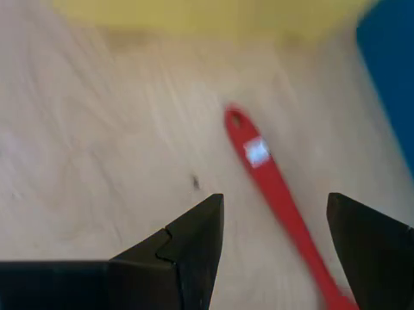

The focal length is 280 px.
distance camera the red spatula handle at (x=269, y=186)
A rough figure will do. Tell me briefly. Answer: 18 centimeters, roughly.
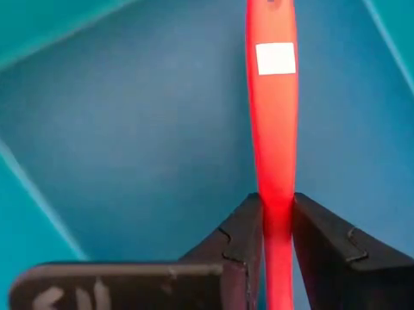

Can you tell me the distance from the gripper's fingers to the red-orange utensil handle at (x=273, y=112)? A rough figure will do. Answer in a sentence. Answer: I'd put it at 4 centimeters.
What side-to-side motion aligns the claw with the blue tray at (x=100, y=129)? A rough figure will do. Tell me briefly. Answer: Something like 7 centimeters to the left.
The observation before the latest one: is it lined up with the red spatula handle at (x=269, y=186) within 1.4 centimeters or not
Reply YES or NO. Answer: NO
